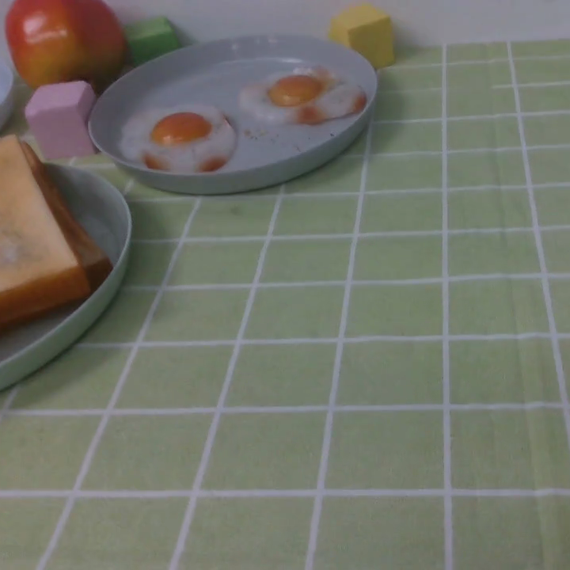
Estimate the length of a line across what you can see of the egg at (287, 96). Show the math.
Real span ≈ 9.1 cm
Edge pixels: (238, 99), (364, 93)
Span in pixels = √((364 - 238)² + (99 - 93)²) = 126 px
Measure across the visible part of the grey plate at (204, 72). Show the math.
Real span ≈ 18.8 cm
Edge pixels: (94, 142), (376, 88)
Span in pixels = √((376 - 94)² + (142 - 88)²) = 287 px
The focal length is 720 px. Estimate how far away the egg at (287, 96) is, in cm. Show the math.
Distance from the camera = focal length × real span / span in pixels = 720 × 9.1 / 126 = 52.0 cm
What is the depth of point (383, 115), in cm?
48.8
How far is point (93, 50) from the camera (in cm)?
50.0
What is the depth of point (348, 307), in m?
0.349
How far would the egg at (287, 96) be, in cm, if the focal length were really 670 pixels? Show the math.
Distance from the camera = focal length × real span / span in pixels = 670 × 9.1 / 126 = 48.4 cm
